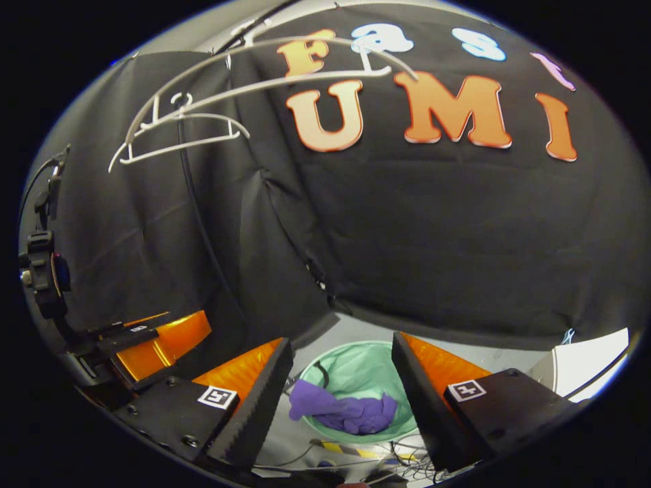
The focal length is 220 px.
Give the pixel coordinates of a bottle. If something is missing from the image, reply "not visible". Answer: not visible
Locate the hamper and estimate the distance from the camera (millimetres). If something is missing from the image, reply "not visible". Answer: (367, 369), 632 mm
